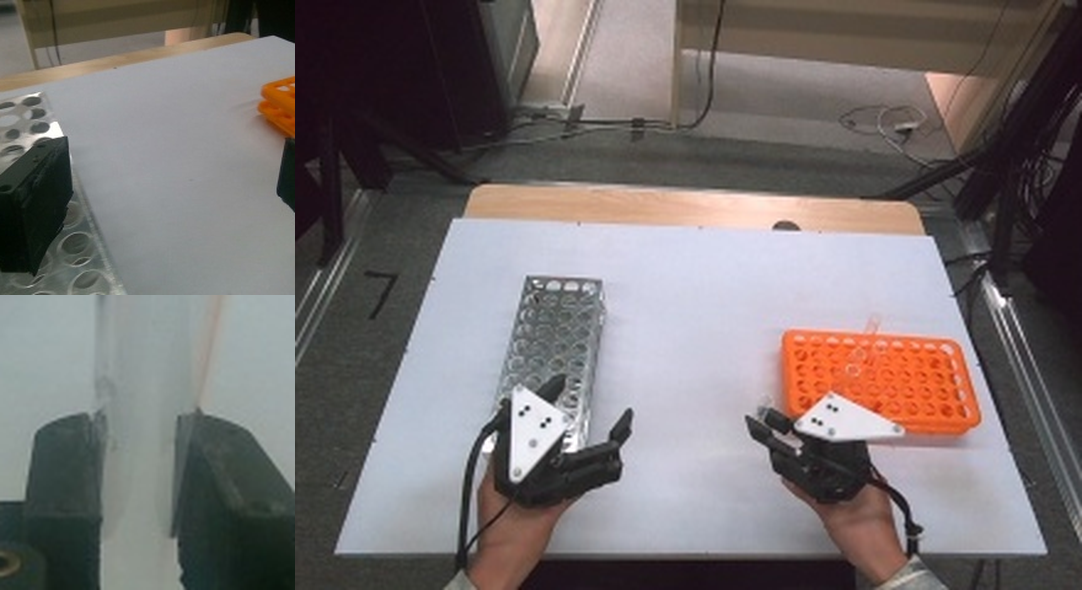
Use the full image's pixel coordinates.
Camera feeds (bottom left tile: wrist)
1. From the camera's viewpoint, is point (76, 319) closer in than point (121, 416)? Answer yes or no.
no
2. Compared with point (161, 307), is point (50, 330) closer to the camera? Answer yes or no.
no
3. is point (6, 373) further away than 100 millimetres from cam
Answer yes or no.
yes
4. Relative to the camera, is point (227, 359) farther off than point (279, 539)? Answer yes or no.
yes
